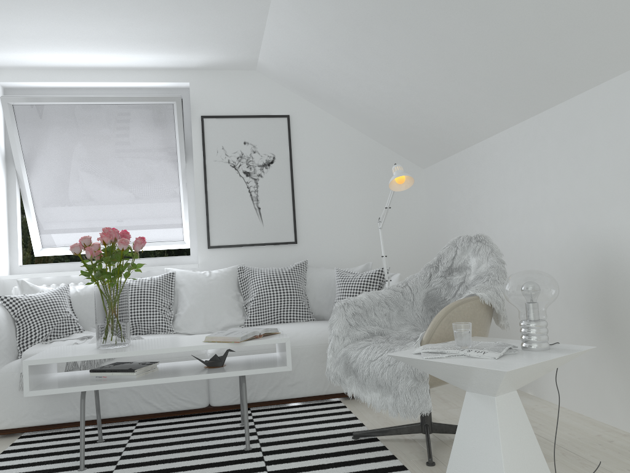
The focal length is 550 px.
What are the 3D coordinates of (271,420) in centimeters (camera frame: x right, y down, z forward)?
(-25, 103, 305)

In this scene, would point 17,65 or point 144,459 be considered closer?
point 144,459

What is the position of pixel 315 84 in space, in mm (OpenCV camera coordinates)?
(2, -1164, 4189)

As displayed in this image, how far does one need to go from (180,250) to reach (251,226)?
14.6 ft

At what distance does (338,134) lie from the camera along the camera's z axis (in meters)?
4.61

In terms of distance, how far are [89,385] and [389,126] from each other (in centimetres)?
283

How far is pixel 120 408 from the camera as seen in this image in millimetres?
3145

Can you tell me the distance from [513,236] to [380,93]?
52.1 inches

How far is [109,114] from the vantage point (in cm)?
424

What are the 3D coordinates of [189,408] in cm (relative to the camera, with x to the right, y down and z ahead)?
(-74, 101, 322)

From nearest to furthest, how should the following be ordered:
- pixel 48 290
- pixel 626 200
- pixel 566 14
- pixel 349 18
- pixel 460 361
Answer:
pixel 460 361 → pixel 566 14 → pixel 626 200 → pixel 349 18 → pixel 48 290

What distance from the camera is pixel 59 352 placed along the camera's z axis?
2629 millimetres

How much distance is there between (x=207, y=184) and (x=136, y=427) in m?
1.97

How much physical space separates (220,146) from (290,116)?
2.07 ft

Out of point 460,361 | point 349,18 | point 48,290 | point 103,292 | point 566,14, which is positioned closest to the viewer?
point 460,361

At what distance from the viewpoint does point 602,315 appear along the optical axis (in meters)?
2.64

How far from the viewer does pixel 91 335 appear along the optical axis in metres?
3.40

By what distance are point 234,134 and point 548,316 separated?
107 inches

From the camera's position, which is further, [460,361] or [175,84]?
[175,84]

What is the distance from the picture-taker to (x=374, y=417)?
3010mm

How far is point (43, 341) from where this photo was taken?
3393mm

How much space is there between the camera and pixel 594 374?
8.92 ft

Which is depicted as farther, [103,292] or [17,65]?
[17,65]
